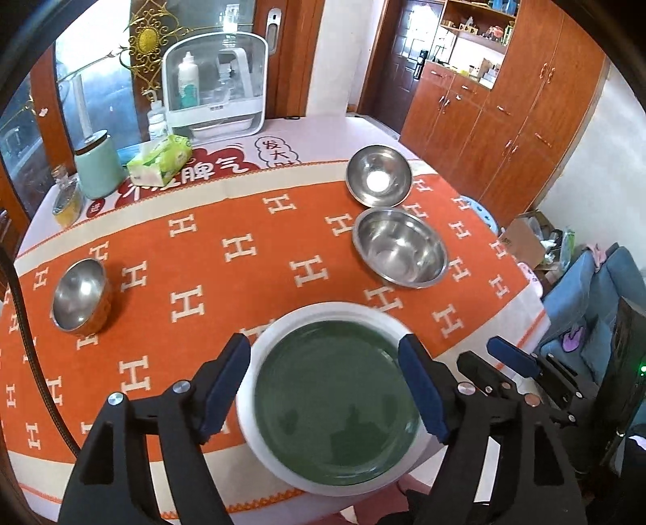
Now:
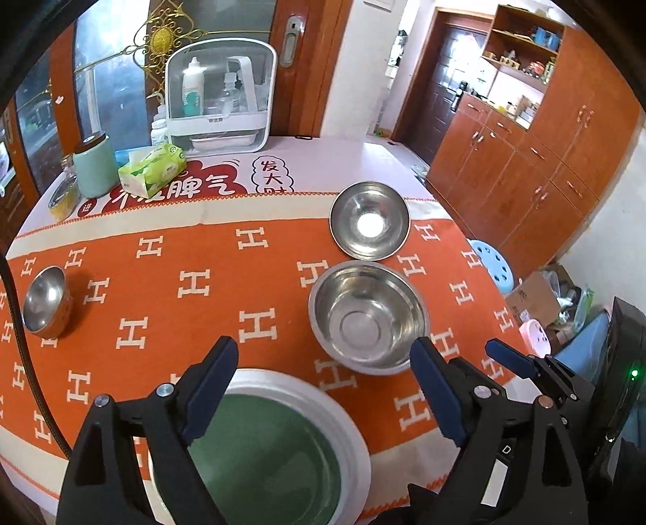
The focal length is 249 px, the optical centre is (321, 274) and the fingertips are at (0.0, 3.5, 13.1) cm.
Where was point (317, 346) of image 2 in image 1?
[363, 279]
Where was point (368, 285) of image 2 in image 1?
[391, 227]
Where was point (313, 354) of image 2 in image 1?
[362, 285]
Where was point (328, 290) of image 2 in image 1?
[362, 232]
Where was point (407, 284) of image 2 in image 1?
[421, 222]
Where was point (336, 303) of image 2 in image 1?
[371, 242]
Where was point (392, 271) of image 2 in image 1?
[408, 214]
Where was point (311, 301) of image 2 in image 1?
[357, 240]
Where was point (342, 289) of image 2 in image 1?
[373, 231]
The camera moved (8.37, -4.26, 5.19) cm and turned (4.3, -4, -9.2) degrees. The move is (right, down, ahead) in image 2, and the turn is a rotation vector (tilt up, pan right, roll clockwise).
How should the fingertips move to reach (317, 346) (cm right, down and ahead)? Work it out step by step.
In image 1: (363, 279)
Lens distortion: small
Without the rotation = (363, 279) rotated by (-4.3, 4, 9.2) degrees = (378, 306)
Parallax in x = 378 - 317 = 61 px
Pixels from centre = 378 - 321 = 57 px
Depth = (focal length × move right - pixels from centre × move ahead) / parallax = (249 × 8.37 - 57 × 5.19) / 61 = (2084.13 - 295.83) / 61 = 1788.3 / 61 = 29.3 cm
Right of the camera ≈ -0.5 cm
Down from the camera ≈ 8.7 cm
Offset = (right, down, depth) - fingertips = (-0.5, 8.7, 29.3) - (0.0, 3.5, 13.1) = (-0.5, 5.2, 16.2) cm
Between the fingers? no
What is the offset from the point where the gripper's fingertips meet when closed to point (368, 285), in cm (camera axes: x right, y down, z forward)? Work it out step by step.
In image 1: (391, 227)
Lens distortion: small
Without the rotation = (391, 227) rotated by (-4.3, 4, 9.2) degrees = (415, 258)
Parallax in x = 415 - 368 = 47 px
Pixels from centre = 415 - 321 = 94 px
Depth = (focal length × move right - pixels from centre × move ahead) / parallax = (249 × 8.37 - 94 × 5.19) / 47 = (2084.13 - 487.86) / 47 = 1596.27 / 47 = 34.0 cm
Right of the camera ≈ 6.5 cm
Down from the camera ≈ 1.6 cm
Offset = (right, down, depth) - fingertips = (6.5, 1.6, 34.0) - (0.0, 3.5, 13.1) = (6.5, -1.9, 20.9) cm
Between the fingers? no
